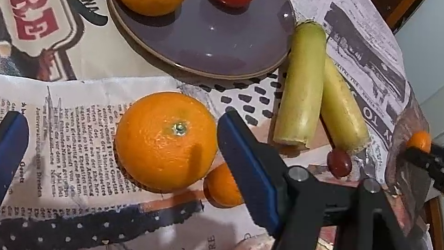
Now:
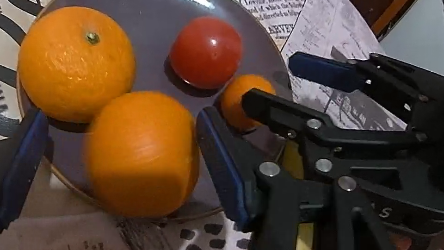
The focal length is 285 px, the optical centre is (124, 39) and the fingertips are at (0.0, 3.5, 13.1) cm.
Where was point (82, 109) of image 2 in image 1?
out of view
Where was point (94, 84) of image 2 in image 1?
out of view
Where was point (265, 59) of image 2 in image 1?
out of view
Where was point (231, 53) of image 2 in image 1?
out of view
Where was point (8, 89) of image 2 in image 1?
out of view
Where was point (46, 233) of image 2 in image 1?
[127, 90]
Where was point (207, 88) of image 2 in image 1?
[236, 6]
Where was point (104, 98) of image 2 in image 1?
out of view
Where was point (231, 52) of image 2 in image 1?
out of view
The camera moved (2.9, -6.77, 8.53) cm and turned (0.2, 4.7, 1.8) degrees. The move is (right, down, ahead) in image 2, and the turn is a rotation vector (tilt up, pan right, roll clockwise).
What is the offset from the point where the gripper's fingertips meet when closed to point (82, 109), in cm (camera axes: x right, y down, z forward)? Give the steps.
Same point in image 1: out of view, so can't triangulate
Estimated depth ≈ 13.9 cm
Right of the camera = (x - centre x) · depth / focal length = (82 - 124) · 13.9 / 285 = -2.0 cm
Down from the camera = (y - centre y) · depth / focal length = (109 - 39) · 13.9 / 285 = 3.4 cm
Offset = (right, down, depth) - fingertips = (-2.0, 3.4, 13.9) - (0.0, 3.5, 13.1) = (-2.0, -0.1, 0.8) cm
Is that point where the fingertips would close? maybe
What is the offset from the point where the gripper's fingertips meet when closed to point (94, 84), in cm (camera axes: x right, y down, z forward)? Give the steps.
Same point in image 1: out of view, so can't triangulate
Estimated depth ≈ 13.7 cm
Right of the camera = (x - centre x) · depth / focal length = (94 - 124) · 13.7 / 285 = -1.4 cm
Down from the camera = (y - centre y) · depth / focal length = (84 - 39) · 13.7 / 285 = 2.2 cm
Offset = (right, down, depth) - fingertips = (-1.4, 2.2, 13.7) - (0.0, 3.5, 13.1) = (-1.4, -1.3, 0.6) cm
Is that point where the fingertips would close? maybe
